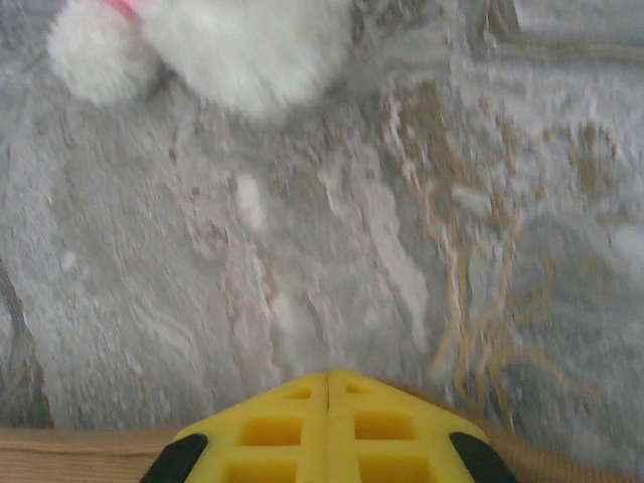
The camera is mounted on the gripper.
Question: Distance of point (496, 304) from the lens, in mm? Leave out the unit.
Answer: 131

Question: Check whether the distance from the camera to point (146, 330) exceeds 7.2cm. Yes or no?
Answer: yes

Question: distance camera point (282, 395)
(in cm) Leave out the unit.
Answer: 7.8

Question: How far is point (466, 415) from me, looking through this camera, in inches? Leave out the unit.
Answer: 4.8

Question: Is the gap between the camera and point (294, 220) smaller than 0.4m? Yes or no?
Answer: yes

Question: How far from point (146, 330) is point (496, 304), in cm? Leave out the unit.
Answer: 14.8

